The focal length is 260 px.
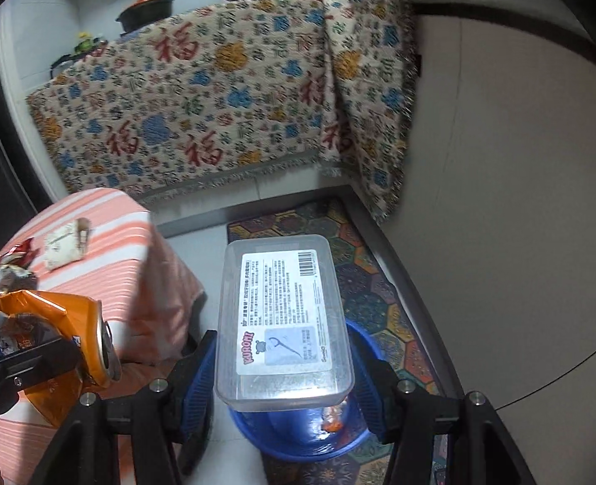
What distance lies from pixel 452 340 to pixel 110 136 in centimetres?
108.6

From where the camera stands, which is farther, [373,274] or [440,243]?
[373,274]

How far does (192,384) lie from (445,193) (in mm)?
514

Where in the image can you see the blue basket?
(307, 441)

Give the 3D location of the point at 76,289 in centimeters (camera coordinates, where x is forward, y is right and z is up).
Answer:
(21.9, -26.5, -4.9)

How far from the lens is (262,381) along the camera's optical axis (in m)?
0.08

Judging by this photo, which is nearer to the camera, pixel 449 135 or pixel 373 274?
pixel 449 135

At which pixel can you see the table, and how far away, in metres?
[129,250], 0.265 metres

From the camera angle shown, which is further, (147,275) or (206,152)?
(206,152)

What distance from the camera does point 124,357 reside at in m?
0.19

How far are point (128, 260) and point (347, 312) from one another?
59.5 centimetres

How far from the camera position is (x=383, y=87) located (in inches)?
18.51

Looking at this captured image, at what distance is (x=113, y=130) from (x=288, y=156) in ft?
1.91

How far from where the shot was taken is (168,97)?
22.83 inches

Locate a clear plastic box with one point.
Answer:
[282, 312]

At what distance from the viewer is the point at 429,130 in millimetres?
429

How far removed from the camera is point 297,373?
0.267 ft

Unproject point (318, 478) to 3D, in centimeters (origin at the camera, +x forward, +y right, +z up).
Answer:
(38.1, 5.4, -50.4)

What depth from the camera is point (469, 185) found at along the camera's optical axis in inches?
14.58

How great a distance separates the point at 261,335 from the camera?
91 millimetres
